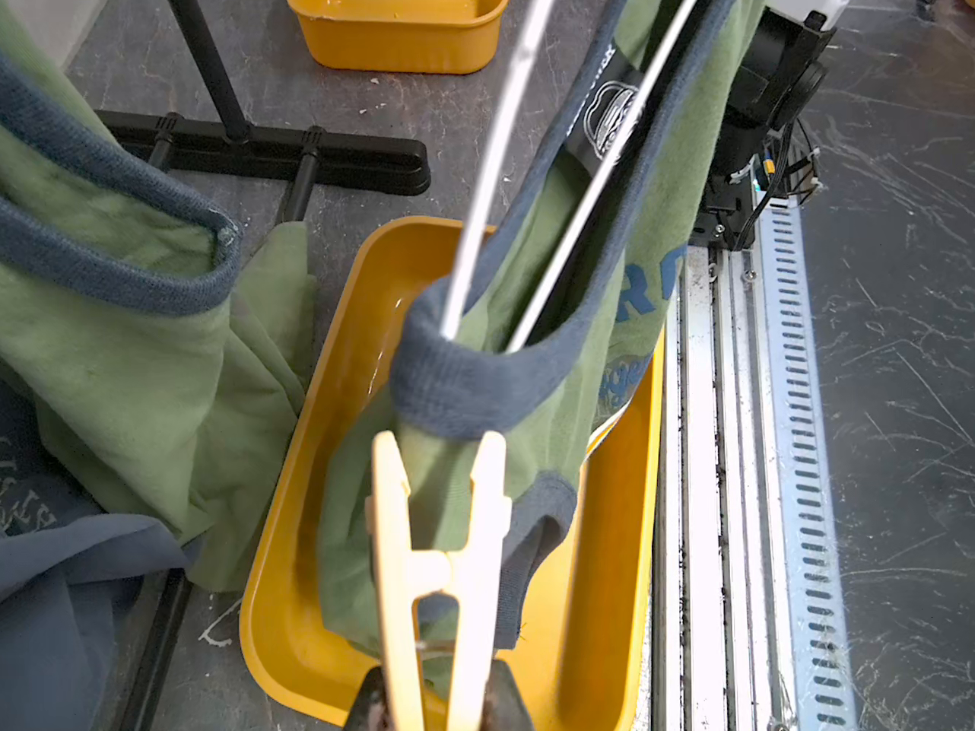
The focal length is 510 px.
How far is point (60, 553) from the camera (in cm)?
17.6
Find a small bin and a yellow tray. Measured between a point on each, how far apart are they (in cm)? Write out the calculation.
Small bin: pixel (385, 22), depth: about 54.6 cm
Yellow tray: pixel (577, 656), depth: about 36.2 cm
Difference across the image: about 57.2 cm
Depth difference = 54.6 - 36.2 = 18.4 cm
Distance = sqrt(difference across the image^2 + depth difference^2) = sqrt(57.2^2 + 18.4^2) = 60.1 cm
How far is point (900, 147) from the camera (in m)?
0.528
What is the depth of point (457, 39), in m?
0.554
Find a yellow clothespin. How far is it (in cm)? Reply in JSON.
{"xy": [415, 573], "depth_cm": 7.9}
